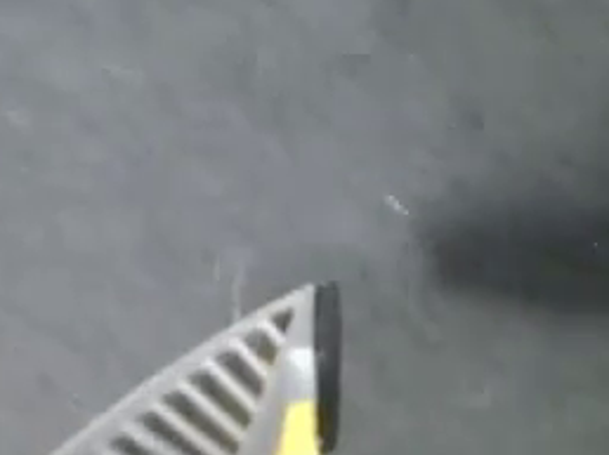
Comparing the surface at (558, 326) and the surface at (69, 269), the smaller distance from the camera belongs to the surface at (558, 326).
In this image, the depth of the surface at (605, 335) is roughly 13.0 centimetres.
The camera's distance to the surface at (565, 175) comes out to 11.5 centimetres.
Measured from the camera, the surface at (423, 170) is 12.2 centimetres away.
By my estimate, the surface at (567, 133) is 11.1 centimetres from the camera.
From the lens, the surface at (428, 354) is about 14.5 centimetres away.
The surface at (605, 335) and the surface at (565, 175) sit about 2.6 centimetres from each other.
